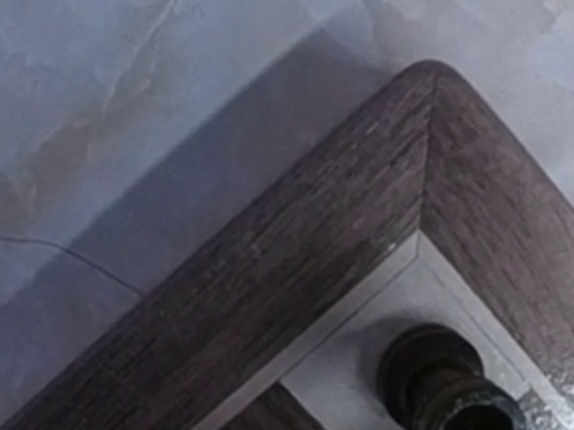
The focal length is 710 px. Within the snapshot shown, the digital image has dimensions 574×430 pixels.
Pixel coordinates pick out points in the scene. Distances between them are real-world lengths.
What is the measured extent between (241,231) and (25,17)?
2.64 inches

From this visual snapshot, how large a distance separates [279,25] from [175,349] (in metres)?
0.07

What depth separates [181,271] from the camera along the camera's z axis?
0.11m

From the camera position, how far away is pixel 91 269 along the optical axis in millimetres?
136

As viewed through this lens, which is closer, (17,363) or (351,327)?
(351,327)

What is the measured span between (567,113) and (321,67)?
0.168ft

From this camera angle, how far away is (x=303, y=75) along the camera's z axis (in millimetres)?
135

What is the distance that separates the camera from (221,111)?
13.5 cm

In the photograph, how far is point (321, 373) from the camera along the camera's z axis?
0.11 metres

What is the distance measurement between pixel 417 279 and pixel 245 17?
61mm

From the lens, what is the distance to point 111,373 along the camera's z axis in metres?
0.11

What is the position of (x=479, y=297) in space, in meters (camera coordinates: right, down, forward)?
(0.031, 0.013, 0.112)

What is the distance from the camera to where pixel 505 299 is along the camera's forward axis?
0.11m

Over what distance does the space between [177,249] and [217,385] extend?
0.03 metres

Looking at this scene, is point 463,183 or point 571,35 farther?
point 571,35

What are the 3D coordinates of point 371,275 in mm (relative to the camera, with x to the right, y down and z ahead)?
(13, 10, 112)

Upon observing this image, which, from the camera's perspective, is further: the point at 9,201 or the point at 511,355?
the point at 9,201

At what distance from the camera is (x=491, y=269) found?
0.11 metres

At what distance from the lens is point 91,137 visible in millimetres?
135

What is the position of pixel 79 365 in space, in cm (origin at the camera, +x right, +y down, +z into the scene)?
(-3.4, 2.5, 11.2)
